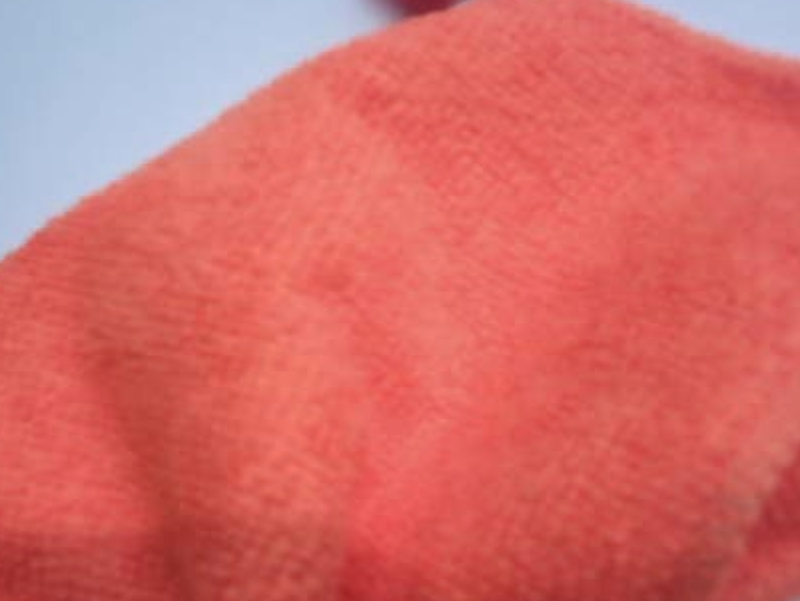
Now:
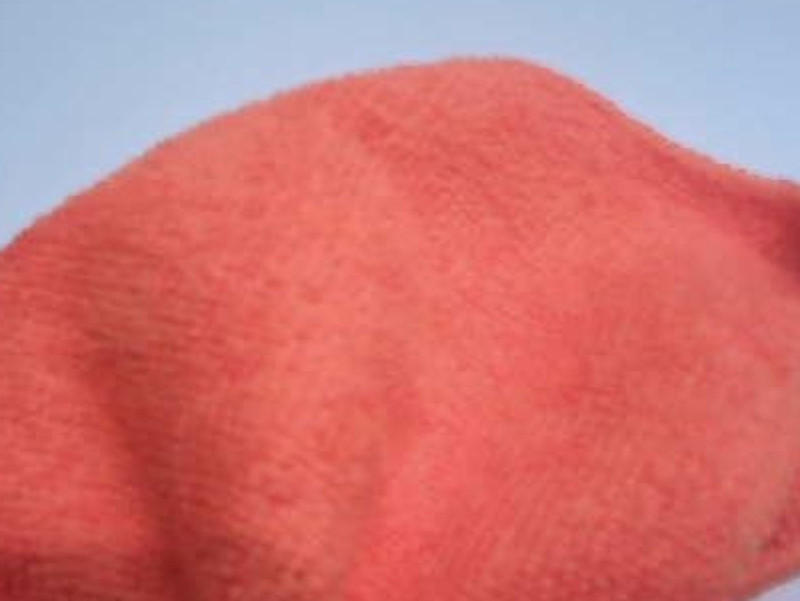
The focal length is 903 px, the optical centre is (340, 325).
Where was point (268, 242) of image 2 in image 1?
moved
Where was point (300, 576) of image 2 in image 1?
moved
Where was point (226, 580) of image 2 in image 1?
moved
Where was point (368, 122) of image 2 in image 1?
moved
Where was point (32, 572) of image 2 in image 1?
moved
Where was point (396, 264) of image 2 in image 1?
moved
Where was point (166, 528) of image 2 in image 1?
moved
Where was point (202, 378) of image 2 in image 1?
moved
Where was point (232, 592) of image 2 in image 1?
moved
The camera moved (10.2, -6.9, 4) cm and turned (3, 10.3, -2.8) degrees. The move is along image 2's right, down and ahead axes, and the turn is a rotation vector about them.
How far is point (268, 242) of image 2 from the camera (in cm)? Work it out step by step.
Same point in image 1: it moved, so can't triangulate
Estimated depth ≈ 11.5 cm
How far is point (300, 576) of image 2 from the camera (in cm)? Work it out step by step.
Same point in image 1: it moved, so can't triangulate
Estimated depth ≈ 9.5 cm
